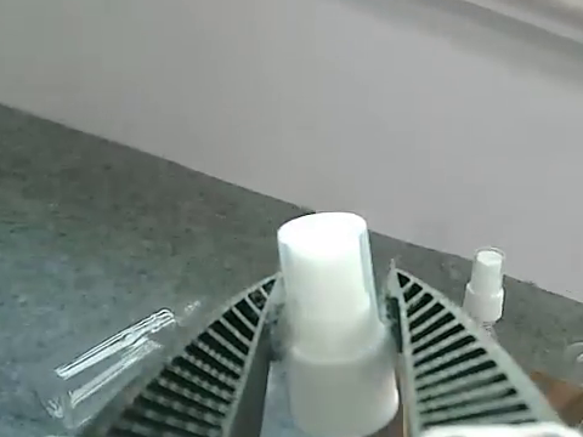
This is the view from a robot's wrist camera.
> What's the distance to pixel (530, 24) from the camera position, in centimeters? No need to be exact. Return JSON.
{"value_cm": 42}
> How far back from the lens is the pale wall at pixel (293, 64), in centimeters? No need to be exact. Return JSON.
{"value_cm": 47}
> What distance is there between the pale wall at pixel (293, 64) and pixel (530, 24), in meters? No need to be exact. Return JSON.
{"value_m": 0.19}
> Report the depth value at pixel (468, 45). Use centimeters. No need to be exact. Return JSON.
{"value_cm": 43}
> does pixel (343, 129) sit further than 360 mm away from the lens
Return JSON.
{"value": true}
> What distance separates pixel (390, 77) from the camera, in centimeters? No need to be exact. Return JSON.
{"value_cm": 46}
